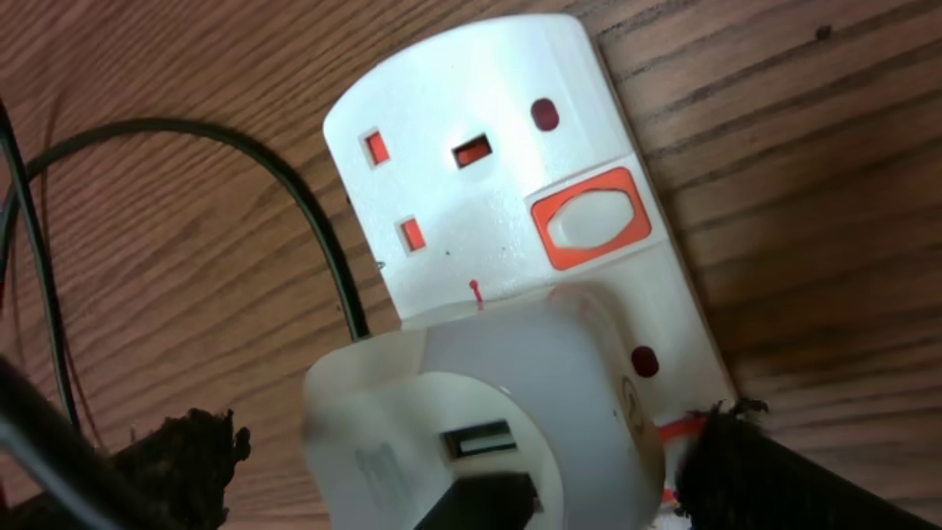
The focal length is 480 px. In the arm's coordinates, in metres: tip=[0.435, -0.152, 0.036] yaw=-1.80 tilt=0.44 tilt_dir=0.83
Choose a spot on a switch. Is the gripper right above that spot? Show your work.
Switch: pixel (590, 221)
Going straight down, the gripper lands at: (465, 438)
Gap right in the picture ≈ 0.019 m
Gap up in the picture ≈ 0.041 m
Picture right, in the arm's axes = (cos(yaw), sin(yaw)) = (cos(-1.80), sin(-1.80)) = (-0.227, -0.974)
Picture up, in the arm's axes = (-sin(yaw), cos(yaw)) = (0.974, -0.227)
Move = gap right × picture right + gap up × picture up = 0.019 × (-0.227, -0.974) + 0.041 × (0.974, -0.227) = (0.036, -0.028) m
Target = tip + move = (0.435, -0.152) + (0.036, -0.028) = (0.471, -0.180) m
Distance to move = √(0.036² + (-0.028)²) = 0.046 m
Lined up (within 0.02 m)? 0.046 ≥ 0.02, so no
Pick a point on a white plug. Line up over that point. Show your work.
White plug: pixel (486, 398)
Going straight down, the gripper lands at: (465, 438)
Gap right in the picture ≈ 0.009 m
Gap up in the picture ≈ 0.018 m
Picture right, in the arm's axes = (cos(yaw), sin(yaw)) = (cos(-1.80), sin(-1.80)) = (-0.227, -0.974)
Picture up, in the arm's axes = (-sin(yaw), cos(yaw)) = (0.974, -0.227)
Move = gap right × picture right + gap up × picture up = 0.009 × (-0.227, -0.974) + 0.018 × (0.974, -0.227) = (0.015, -0.013) m
Target = tip + move = (0.435, -0.152) + (0.015, -0.013) = (0.450, -0.165) m
Distance to move = √(0.015² + (-0.013)²) = 0.01985 m
Lined up already (within 0.02 m)? 0.01985 < 0.02, so yes
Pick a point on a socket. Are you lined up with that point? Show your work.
Socket: pixel (486, 175)
Going straight down, the gripper lands at: (465, 438)
Gap right in the picture ≈ -0.004 m
Gap up in the picture ≈ 0.051 m
Picture right, in the arm's axes = (cos(yaw), sin(yaw)) = (cos(-1.80), sin(-1.80)) = (-0.227, -0.974)
Picture up, in the arm's axes = (-sin(yaw), cos(yaw)) = (0.974, -0.227)
Move = gap right × picture right + gap up × picture up = -0.004 × (-0.227, -0.974) + 0.051 × (0.974, -0.227) = (0.051, -0.008) m
Target = tip + move = (0.435, -0.152) + (0.051, -0.008) = (0.486, -0.160) m
Distance to move = √(0.051² + (-0.008)²) = 0.052 m
Lined up (within 0.02 m)? 0.052 ≥ 0.02, so no
